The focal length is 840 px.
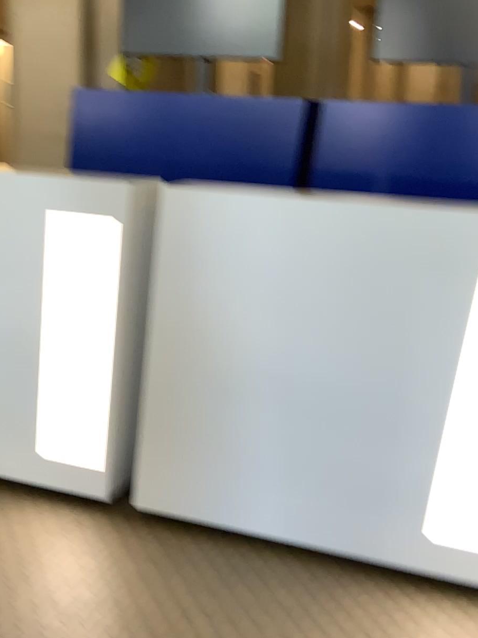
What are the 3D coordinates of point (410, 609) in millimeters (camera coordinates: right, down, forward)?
(510, 864, 2488)

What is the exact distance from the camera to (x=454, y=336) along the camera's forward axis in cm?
236

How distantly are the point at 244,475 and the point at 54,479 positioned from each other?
752mm

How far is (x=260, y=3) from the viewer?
4284 mm

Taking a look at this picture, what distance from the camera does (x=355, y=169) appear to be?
3992 millimetres

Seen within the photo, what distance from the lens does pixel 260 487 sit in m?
2.74

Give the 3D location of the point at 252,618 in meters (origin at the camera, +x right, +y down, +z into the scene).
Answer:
(0.04, 0.86, 2.42)

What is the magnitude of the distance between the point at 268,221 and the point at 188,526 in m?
1.11

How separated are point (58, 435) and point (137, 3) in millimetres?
2594

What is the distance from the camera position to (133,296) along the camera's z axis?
2722 mm

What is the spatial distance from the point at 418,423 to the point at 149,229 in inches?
39.9

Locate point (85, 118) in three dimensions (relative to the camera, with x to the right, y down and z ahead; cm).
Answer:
(-81, -107, 453)

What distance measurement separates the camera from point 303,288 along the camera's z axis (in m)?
2.50

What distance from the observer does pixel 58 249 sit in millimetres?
2828

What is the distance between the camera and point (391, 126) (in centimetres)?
390

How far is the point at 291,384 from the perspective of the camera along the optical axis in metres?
2.60

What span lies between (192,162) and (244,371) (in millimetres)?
1962
